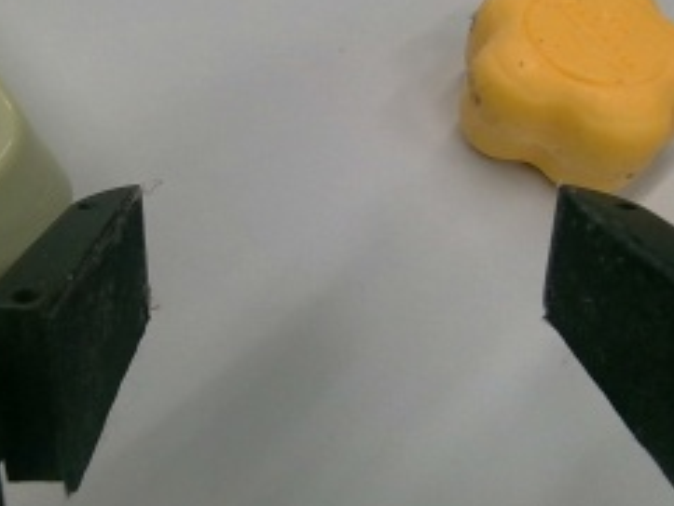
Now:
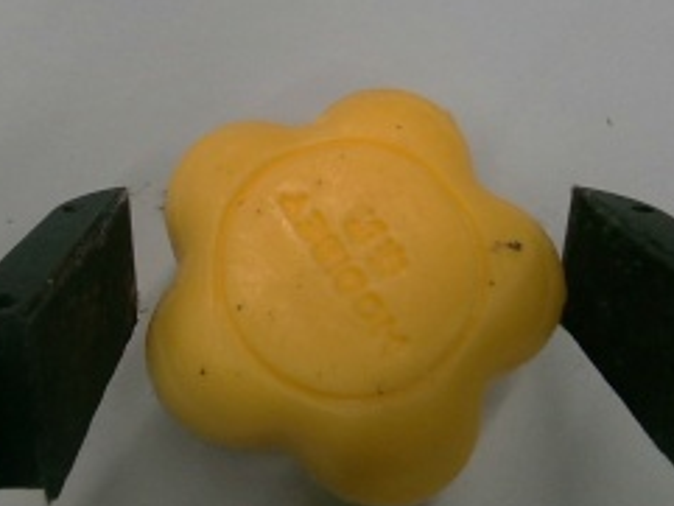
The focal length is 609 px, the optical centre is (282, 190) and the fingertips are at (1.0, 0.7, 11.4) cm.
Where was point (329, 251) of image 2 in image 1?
[587, 26]
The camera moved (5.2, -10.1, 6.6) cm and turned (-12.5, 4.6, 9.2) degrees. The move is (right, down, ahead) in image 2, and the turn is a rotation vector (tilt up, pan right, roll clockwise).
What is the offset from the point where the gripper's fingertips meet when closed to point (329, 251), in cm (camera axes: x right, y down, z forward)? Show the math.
In image 1: (587, 26)
Lens distortion: small
With the camera's turn undone = (587, 26) rotated by (12.5, -4.6, -9.2) degrees = (511, -166)
Shift in y = -166 - 251 = -417 px
Pixels from centre = -166 - 190 = -356 px
Depth = (focal length × move down - pixels from centre × move ahead) / shift = (609 × (-10.1) - (-356) × 6.6) / (-417) = (-6150.9 - (-2349.6)) / (-417) = -3801.3 / (-417) = 9.1 cm
Right of the camera = (x - centre x) × depth / focal length = (329 - 282) × 9.1 / 609 = 0.7 cm
Down from the camera = (y - centre y) × depth / focal length = (251 - 190) × 9.1 / 609 = 0.9 cm
Offset = (right, down, depth) - fingertips = (0.7, 0.9, 9.1) - (1.0, 0.7, 11.4) = (-0.3, 0.2, -2.3) cm
Between the fingers? yes
